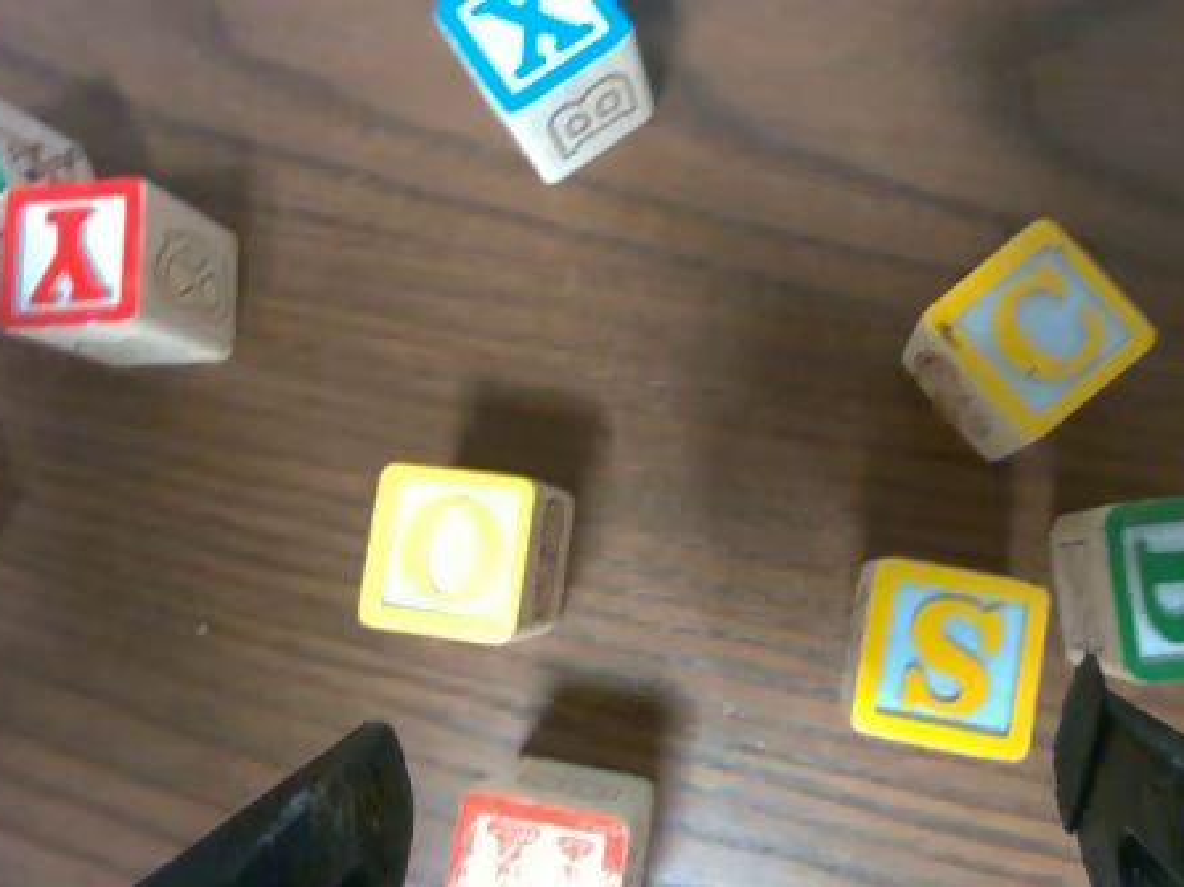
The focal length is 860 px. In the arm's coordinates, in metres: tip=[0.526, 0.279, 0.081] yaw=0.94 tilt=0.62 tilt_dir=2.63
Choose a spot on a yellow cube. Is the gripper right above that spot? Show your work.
Yellow cube: at (467, 557)
Going straight down, the gripper lands at: (748, 716)
Offset right in the picture: about -0.049 m
Offset up in the picture: about 0.030 m
Picture right, in the arm's axes = (cos(yaw), sin(yaw)) = (cos(0.94), sin(0.94)) = (0.590, 0.808)
Picture up, in the arm's axes = (-sin(yaw), cos(yaw)) = (-0.808, 0.590)
Move = offset right * picture right + offset up * picture up = -0.049 * (0.590, 0.808) + 0.030 * (-0.808, 0.590) = (-0.053, -0.022) m
New position = tip + move = (0.526, 0.279) + (-0.053, -0.022) = (0.473, 0.257) m
Length of the move = sqrt((-0.053)^2 + (-0.022)^2) = 0.057 m
Lined up (within 0.02 m)? 0.057 >= 0.02, so no
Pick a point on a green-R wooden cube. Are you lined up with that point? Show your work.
Green-R wooden cube: at (1174, 567)
Going straight down, the gripper lands at: (748, 716)
Offset right in the picture: about 0.073 m
Offset up in the picture: about 0.029 m
Picture right, in the arm's axes = (cos(yaw), sin(yaw)) = (cos(0.94), sin(0.94)) = (0.590, 0.808)
Picture up, in the arm's axes = (-sin(yaw), cos(yaw)) = (-0.808, 0.590)
Move = offset right * picture right + offset up * picture up = 0.073 * (0.590, 0.808) + 0.029 * (-0.808, 0.590) = (0.020, 0.076) m
New position = tip + move = (0.526, 0.279) + (0.020, 0.076) = (0.546, 0.355) m
Length of the move = sqrt(0.020^2 + 0.076^2) = 0.079 m
Lined up (within 0.02 m)? 0.079 >= 0.02, so no
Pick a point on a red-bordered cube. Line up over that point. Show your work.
Red-bordered cube: at (120, 260)
Going straight down, the gripper lands at: (748, 716)
Offset right in the picture: about -0.122 m
Offset up in the picture: about 0.088 m
Picture right, in the arm's axes = (cos(yaw), sin(yaw)) = (cos(0.94), sin(0.94)) = (0.590, 0.808)
Picture up, in the arm's axes = (-sin(yaw), cos(yaw)) = (-0.808, 0.590)
Move = offset right * picture right + offset up * picture up = -0.122 * (0.590, 0.808) + 0.088 * (-0.808, 0.590) = (-0.143, -0.047) m
New position = tip + move = (0.526, 0.279) + (-0.143, -0.047) = (0.383, 0.232) m
Length of the move = sqrt((-0.143)^2 + (-0.047)^2) = 0.151 m
Lined up to begin with (within 0.02 m)? 0.151 >= 0.02, so no
